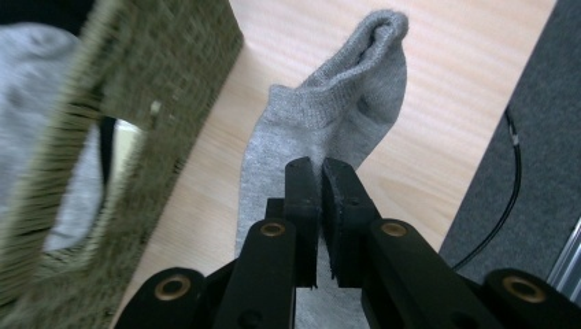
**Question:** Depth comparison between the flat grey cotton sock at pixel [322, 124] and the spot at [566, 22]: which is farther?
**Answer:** The spot at [566, 22].

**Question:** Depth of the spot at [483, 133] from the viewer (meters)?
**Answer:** ~0.211 metres.

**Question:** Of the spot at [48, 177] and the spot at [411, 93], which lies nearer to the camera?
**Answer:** The spot at [48, 177].

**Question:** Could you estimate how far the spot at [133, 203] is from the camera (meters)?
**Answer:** ~0.173 metres.

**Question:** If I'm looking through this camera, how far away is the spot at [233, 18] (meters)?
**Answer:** ~0.190 metres.

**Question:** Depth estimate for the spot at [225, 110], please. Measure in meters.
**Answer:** ~0.222 metres.

